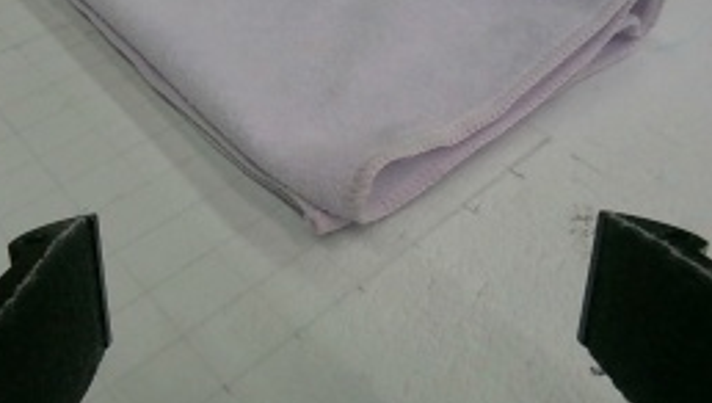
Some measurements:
Is the spot at pixel (556, 244) less than 30 cm away from where the picture was taken?
Answer:
Yes
So is the spot at pixel (487, 307) further from the camera than 10 cm, would you say?
Answer:
Yes
how much further back is the spot at pixel (327, 64) compared to the spot at pixel (409, 357)
Give it in cm.
Answer:
Around 7.8 cm
Report the point-to-point distance between the spot at pixel (487, 307) and the spot at pixel (556, 244). Give it in cm.
Answer:
Around 3.3 cm
